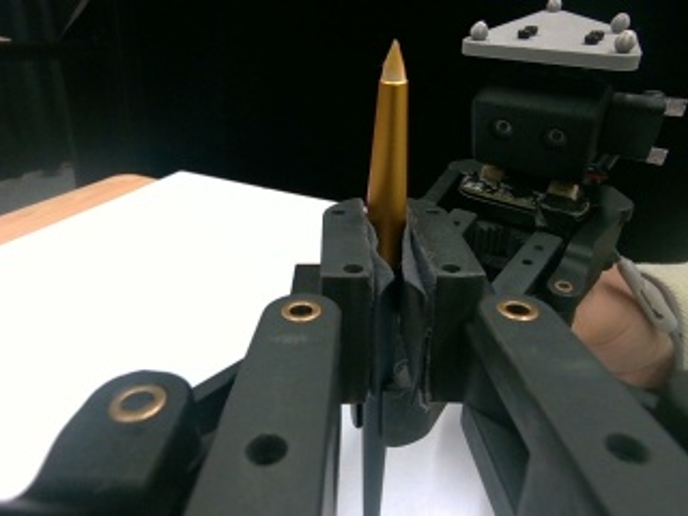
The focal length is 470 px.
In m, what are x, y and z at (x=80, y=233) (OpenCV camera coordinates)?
(-0.255, -0.024, 0.452)

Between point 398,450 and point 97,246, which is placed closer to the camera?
point 398,450

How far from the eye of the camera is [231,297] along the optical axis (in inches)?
14.66

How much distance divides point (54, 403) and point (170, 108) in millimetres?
1126

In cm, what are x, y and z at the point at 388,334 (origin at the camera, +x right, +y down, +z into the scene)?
(1.0, 1.8, 11.1)

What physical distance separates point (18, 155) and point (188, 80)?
1.588 m

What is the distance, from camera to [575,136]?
0.520ft

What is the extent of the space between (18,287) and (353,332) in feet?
1.232

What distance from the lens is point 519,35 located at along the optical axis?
15.8cm

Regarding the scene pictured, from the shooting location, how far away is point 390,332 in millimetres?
111

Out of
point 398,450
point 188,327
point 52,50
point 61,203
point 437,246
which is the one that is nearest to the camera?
point 437,246

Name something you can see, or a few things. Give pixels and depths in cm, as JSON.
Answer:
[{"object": "pen", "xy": [388, 151], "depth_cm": 10.3}]

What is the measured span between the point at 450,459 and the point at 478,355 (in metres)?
0.200

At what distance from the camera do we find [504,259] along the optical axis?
18.2 cm

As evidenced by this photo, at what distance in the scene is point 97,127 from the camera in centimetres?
131.8

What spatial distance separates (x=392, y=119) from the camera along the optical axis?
10.0 cm

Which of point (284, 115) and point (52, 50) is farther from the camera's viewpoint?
point (52, 50)

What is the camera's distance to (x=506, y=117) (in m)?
0.167
